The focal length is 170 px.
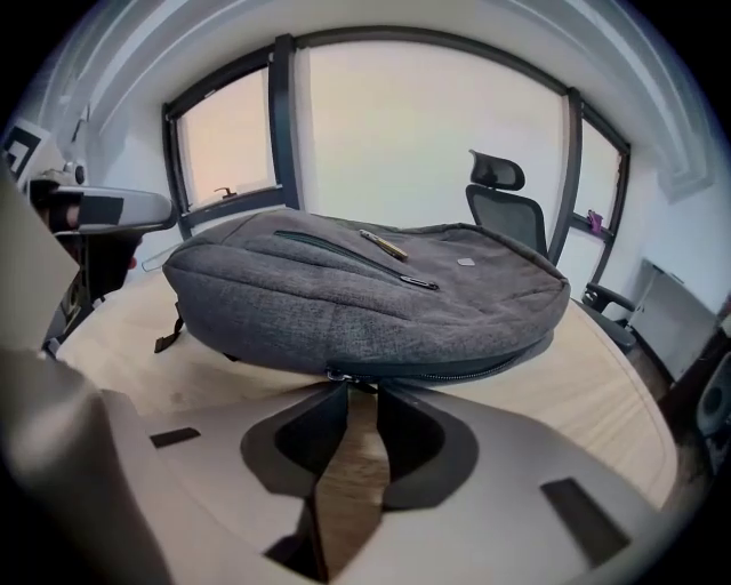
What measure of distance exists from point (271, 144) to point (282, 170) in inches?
6.06

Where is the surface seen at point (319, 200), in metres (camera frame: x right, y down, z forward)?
(-0.238, -0.500, 0.825)

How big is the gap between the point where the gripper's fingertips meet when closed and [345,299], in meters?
0.051

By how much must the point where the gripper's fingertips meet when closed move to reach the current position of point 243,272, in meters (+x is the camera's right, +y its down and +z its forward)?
(-0.078, -0.069, 0.000)

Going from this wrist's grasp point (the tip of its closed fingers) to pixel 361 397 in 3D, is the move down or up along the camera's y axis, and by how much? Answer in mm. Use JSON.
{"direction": "down", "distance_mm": 25}

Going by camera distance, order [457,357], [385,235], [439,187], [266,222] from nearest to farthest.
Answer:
[457,357]
[266,222]
[385,235]
[439,187]

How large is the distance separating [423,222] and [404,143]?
405 mm

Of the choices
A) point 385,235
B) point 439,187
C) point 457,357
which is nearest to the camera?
point 457,357

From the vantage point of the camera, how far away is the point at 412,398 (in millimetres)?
75

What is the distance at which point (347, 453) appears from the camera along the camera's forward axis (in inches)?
3.22

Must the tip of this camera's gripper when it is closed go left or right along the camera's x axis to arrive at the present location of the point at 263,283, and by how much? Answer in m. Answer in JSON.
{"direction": "left", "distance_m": 0.061}

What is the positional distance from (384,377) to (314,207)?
0.954 metres

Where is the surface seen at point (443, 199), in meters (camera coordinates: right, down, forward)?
(0.407, -0.496, 0.776)

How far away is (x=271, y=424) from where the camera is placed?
2.03 inches

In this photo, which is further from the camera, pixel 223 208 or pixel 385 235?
pixel 223 208

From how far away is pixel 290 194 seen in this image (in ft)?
2.380

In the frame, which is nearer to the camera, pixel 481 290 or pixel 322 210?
pixel 481 290

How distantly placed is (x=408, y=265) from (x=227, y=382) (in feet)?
0.706

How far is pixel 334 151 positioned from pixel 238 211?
2.044ft

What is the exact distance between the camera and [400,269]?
0.548 feet

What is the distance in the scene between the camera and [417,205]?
31.79 inches

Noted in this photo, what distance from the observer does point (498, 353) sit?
9.4 cm

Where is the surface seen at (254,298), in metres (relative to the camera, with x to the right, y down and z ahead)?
(-0.071, 0.002, 0.100)

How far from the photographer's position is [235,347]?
3.93 inches

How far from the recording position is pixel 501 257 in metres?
0.197

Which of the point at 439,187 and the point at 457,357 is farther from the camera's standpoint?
the point at 439,187

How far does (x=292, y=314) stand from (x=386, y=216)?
0.880m
